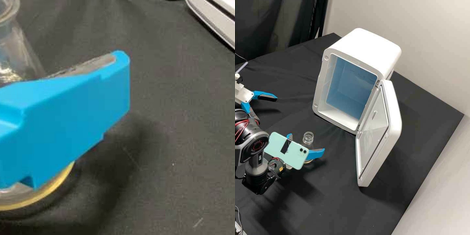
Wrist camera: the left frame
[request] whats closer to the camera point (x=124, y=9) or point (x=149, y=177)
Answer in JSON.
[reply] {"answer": "point (x=149, y=177)"}
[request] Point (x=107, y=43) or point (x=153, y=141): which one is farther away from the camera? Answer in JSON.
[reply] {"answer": "point (x=107, y=43)"}
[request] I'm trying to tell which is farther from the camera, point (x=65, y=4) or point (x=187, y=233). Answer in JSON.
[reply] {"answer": "point (x=65, y=4)"}
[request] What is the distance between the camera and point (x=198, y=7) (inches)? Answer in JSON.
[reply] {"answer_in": 12.5}
